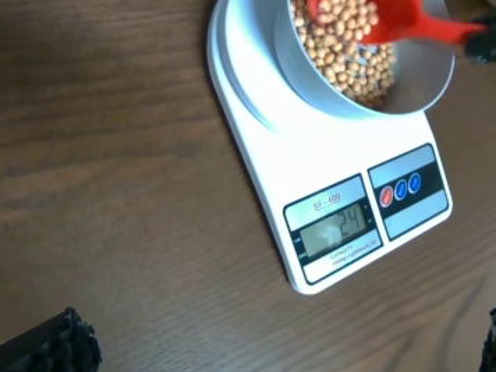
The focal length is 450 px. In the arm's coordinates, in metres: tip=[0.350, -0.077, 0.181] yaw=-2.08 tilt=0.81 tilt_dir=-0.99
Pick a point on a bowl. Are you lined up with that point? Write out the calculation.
Bowl: at (424, 67)
Where the gripper would land if lowered straight down: (147, 312)
Error right in the image ~ 0.156 m
Error up in the image ~ 0.160 m
Image right, in the arm's axes = (cos(yaw), sin(yaw)) = (cos(-2.08), sin(-2.08)) = (-0.487, -0.873)
Image up, in the arm's axes = (-sin(yaw), cos(yaw)) = (0.873, -0.487)
Move = error right * image right + error up * image up = 0.156 * (-0.487, -0.873) + 0.160 * (0.873, -0.487) = (0.064, -0.214) m
New position = tip + move = (0.350, -0.077) + (0.064, -0.214) = (0.414, -0.291) m
Length of the move = sqrt(0.064**2 + (-0.214)**2) = 0.223 m
Lined up (within 0.02 m)? 0.223 >= 0.02, so no
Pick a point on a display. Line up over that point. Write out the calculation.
Display: at (337, 226)
Where the gripper would land if lowered straight down: (147, 312)
Error right in the image ~ 0.117 m
Error up in the image ~ 0.056 m
Image right, in the arm's axes = (cos(yaw), sin(yaw)) = (cos(-2.08), sin(-2.08)) = (-0.487, -0.873)
Image up, in the arm's axes = (-sin(yaw), cos(yaw)) = (0.873, -0.487)
Move = error right * image right + error up * image up = 0.117 * (-0.487, -0.873) + 0.056 * (0.873, -0.487) = (-0.008, -0.129) m
New position = tip + move = (0.350, -0.077) + (-0.008, -0.129) = (0.342, -0.206) m
Length of the move = sqrt((-0.008)**2 + (-0.129)**2) = 0.129 m
Lined up already (within 0.02 m)? 0.129 >= 0.02, so no
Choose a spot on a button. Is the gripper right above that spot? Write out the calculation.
Button: at (415, 181)
Where the gripper would land if lowered straight down: (147, 312)
Error right in the image ~ 0.185 m
Error up in the image ~ 0.095 m
Image right, in the arm's axes = (cos(yaw), sin(yaw)) = (cos(-2.08), sin(-2.08)) = (-0.487, -0.873)
Image up, in the arm's axes = (-sin(yaw), cos(yaw)) = (0.873, -0.487)
Move = error right * image right + error up * image up = 0.185 * (-0.487, -0.873) + 0.095 * (0.873, -0.487) = (-0.007, -0.208) m
New position = tip + move = (0.350, -0.077) + (-0.007, -0.208) = (0.343, -0.285) m
Length of the move = sqrt((-0.007)**2 + (-0.208)**2) = 0.208 m
Lined up (within 0.02 m)? 0.208 >= 0.02, so no
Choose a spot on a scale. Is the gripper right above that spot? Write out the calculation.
Scale: at (347, 174)
Where the gripper would land if lowered straight down: (147, 312)
Error right in the image ~ 0.122 m
Error up in the image ~ 0.092 m
Image right, in the arm's axes = (cos(yaw), sin(yaw)) = (cos(-2.08), sin(-2.08)) = (-0.487, -0.873)
Image up, in the arm's axes = (-sin(yaw), cos(yaw)) = (0.873, -0.487)
Move = error right * image right + error up * image up = 0.122 * (-0.487, -0.873) + 0.092 * (0.873, -0.487) = (0.021, -0.151) m
New position = tip + move = (0.350, -0.077) + (0.021, -0.151) = (0.371, -0.228) m
Length of the move = sqrt(0.021**2 + (-0.151)**2) = 0.152 m
Lined up (within 0.02 m)? 0.152 >= 0.02, so no
